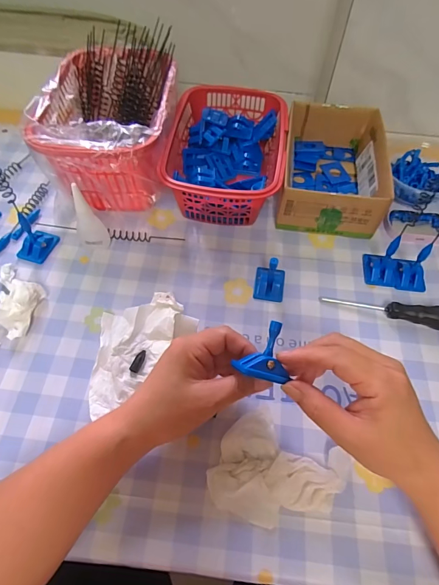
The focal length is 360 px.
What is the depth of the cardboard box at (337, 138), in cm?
48.5
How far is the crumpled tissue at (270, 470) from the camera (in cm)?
31.2
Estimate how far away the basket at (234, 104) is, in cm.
49.0
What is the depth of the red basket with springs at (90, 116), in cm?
48.4
